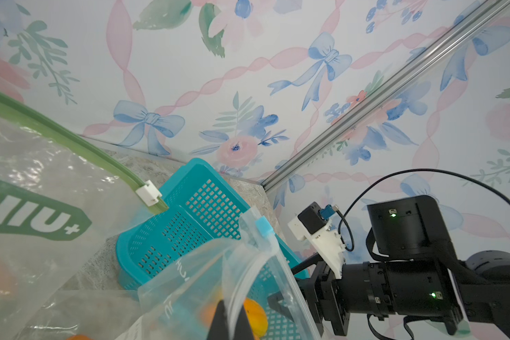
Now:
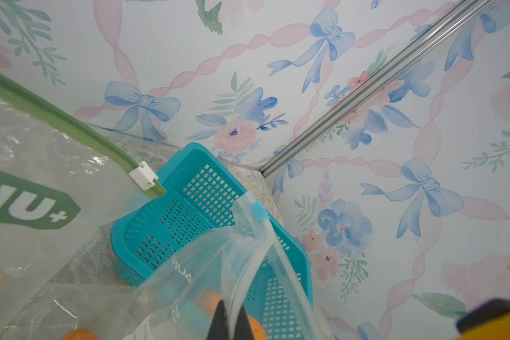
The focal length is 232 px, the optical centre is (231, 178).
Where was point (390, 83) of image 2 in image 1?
[388, 101]
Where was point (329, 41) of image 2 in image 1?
[327, 63]
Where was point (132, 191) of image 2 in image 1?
[137, 207]
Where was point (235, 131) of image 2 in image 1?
[237, 146]
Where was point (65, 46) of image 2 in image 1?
[79, 69]
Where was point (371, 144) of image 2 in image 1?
[370, 160]
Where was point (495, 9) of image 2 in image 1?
[486, 33]
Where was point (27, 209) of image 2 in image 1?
[46, 222]
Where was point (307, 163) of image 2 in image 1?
[308, 177]
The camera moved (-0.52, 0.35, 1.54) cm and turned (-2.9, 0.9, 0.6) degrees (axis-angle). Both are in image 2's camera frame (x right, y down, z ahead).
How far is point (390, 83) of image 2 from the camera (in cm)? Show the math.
Same point in image 1: (388, 101)
Lens distortion: small, but non-square pixels can throw off triangulation
Depth ≈ 63.3 cm
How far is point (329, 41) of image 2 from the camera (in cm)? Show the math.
Same point in image 1: (327, 63)
Lens distortion: small, but non-square pixels can throw off triangulation
Depth ≈ 49.6 cm
